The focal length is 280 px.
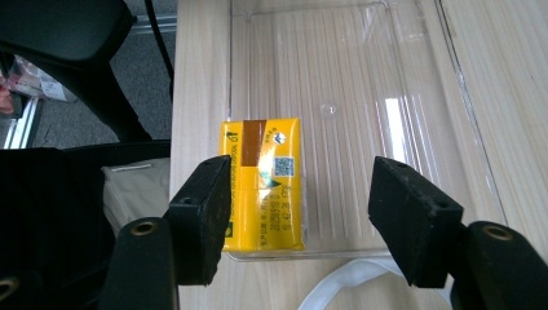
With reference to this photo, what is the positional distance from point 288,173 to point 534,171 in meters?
0.236

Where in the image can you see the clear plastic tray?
(412,97)

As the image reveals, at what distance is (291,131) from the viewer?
137 mm

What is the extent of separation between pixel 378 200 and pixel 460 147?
0.199 meters

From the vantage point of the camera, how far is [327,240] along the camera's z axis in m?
0.228

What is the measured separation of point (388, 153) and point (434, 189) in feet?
0.599

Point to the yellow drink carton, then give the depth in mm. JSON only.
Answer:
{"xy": [263, 185], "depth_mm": 128}

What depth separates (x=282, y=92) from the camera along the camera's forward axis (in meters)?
0.278

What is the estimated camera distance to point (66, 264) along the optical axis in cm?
27.4

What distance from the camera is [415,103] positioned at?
10.33 inches

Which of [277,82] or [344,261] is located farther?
[277,82]

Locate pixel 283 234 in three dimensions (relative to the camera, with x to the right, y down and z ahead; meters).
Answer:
(0.004, 0.035, 0.122)

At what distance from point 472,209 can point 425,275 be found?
0.198 metres

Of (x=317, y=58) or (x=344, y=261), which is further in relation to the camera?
(x=317, y=58)

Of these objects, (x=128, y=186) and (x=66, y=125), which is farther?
(x=66, y=125)

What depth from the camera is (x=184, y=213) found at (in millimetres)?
68

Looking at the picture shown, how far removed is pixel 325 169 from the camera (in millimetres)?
248

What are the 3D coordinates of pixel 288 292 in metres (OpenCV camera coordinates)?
(0.012, 0.107, 0.217)

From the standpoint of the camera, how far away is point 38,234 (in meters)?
0.273
